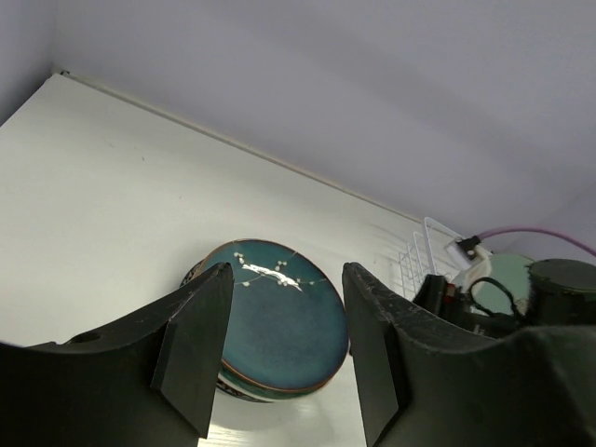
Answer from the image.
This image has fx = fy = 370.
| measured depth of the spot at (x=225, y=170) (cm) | 67.9 |
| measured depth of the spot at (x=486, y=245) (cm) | 105.8 |
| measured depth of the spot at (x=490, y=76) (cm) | 70.5 |
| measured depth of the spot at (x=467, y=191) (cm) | 91.3 |
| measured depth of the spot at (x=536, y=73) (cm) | 70.3 |
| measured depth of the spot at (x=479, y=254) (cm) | 39.1 |
